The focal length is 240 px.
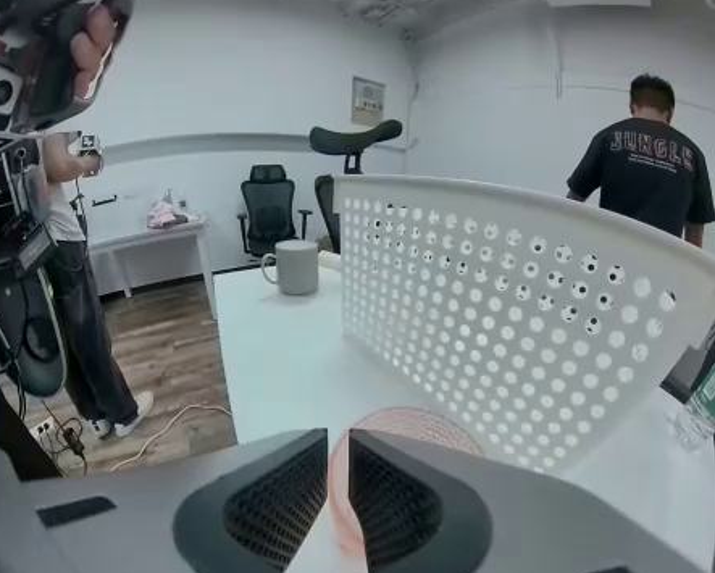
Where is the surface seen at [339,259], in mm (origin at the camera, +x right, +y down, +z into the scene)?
(-45, -70, 623)

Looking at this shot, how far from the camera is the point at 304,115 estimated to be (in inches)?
90.97

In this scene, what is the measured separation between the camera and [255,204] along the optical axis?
2.258 meters

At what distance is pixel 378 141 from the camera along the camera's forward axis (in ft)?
2.737

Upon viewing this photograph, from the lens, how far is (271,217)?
236.4cm

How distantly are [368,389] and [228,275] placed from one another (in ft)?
1.534

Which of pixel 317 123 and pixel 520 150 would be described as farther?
pixel 317 123

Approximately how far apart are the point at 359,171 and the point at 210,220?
200.7cm

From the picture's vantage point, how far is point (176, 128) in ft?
5.604

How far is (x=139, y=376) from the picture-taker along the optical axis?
1104 mm

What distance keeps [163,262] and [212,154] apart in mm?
1212

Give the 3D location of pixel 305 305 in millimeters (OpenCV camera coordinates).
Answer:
(-92, 34, 428)

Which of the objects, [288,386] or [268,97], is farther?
[268,97]

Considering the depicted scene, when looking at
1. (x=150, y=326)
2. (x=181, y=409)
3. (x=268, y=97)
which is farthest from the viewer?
(x=268, y=97)

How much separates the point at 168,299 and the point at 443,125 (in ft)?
11.747

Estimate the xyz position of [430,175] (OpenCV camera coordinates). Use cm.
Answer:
(92.6, -141.3, 296.4)

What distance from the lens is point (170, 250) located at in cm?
212.6

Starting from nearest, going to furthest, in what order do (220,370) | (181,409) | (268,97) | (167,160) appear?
(181,409), (220,370), (167,160), (268,97)

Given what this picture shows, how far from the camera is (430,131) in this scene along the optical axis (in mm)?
2814

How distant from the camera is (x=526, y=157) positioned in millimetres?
2000

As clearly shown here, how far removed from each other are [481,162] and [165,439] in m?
3.404

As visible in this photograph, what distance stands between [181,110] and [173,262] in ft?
4.935

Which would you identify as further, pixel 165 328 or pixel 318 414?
pixel 165 328
